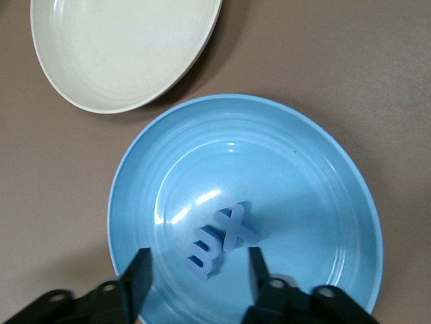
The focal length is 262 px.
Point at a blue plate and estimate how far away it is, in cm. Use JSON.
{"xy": [297, 169], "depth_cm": 17.6}
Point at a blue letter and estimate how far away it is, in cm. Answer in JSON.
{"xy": [205, 253], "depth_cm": 19.8}
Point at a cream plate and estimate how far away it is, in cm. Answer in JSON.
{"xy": [121, 48], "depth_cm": 23.0}
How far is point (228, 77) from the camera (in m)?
0.201
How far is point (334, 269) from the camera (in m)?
0.166
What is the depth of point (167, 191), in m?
0.215
